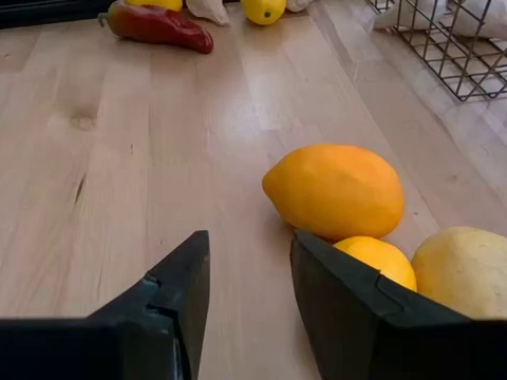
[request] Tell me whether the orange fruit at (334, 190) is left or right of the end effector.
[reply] Right.
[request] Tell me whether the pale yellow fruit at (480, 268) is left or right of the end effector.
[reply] Right.
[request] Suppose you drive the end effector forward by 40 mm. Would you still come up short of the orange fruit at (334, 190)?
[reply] Yep.
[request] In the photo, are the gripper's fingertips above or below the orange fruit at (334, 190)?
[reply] Below.
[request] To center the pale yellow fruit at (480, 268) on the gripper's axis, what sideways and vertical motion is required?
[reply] 10 cm to the right, 3 cm down.
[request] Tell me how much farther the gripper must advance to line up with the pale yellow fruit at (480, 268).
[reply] 3 cm.
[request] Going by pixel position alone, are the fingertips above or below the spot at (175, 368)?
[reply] Above.
